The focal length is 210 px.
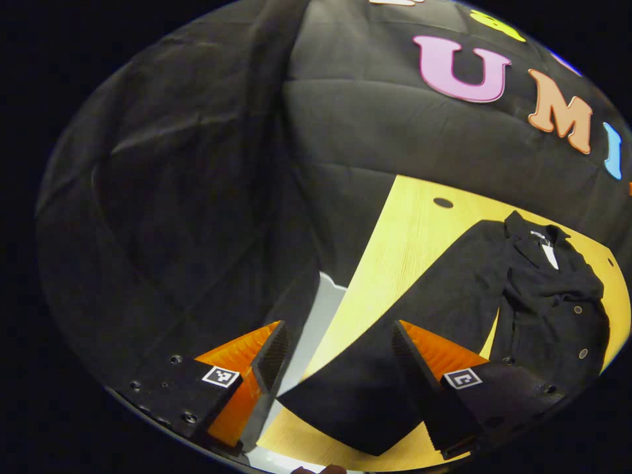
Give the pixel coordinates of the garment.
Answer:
(548, 309)

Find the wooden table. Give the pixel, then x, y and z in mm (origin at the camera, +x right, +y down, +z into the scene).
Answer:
(409, 230), at (169, -13, 349)

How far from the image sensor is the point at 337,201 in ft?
2.52

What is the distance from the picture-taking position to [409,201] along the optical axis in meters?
0.44

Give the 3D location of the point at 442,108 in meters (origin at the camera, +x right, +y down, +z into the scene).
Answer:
(0.350, -0.433, 0.412)

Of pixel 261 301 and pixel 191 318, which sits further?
pixel 261 301

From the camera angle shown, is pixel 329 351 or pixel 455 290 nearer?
pixel 329 351

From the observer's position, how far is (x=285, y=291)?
2.685ft

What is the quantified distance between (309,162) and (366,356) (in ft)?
2.27

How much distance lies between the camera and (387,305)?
228mm

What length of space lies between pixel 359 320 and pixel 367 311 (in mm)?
17

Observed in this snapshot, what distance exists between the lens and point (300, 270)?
3.001 ft

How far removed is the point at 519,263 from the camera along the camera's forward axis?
21.1 cm

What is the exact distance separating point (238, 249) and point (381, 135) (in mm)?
555

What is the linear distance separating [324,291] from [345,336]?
3.160 ft

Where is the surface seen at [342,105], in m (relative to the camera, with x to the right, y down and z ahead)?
(0.064, -0.469, 0.526)

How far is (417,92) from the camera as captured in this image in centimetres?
41.2

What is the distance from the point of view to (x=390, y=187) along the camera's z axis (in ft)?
2.11

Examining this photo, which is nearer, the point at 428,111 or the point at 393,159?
the point at 428,111
